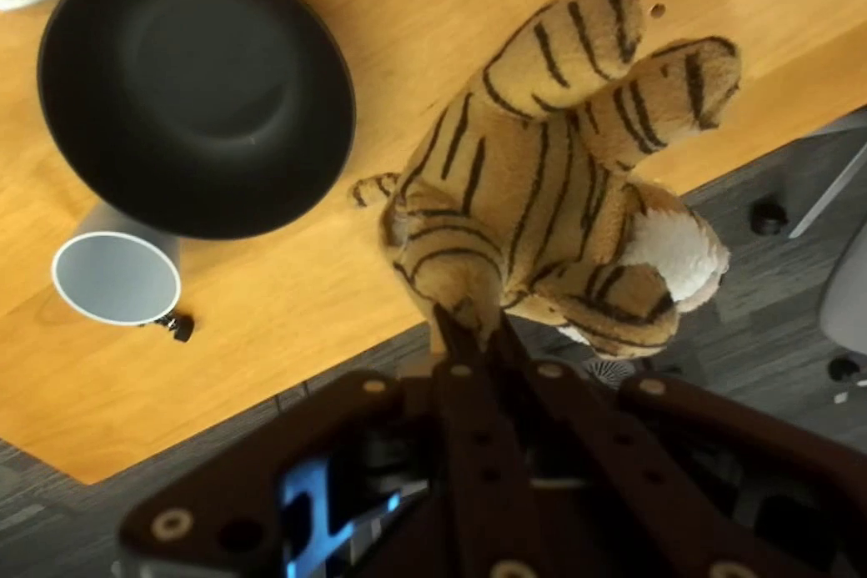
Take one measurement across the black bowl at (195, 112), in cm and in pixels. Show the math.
Physical size ≈ 17.2 cm
Edges: (42, 108), (354, 108)
Size in pixels = 354 - 42 = 312 px
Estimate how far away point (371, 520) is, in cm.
11.9
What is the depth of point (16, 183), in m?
0.44
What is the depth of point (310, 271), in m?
0.51
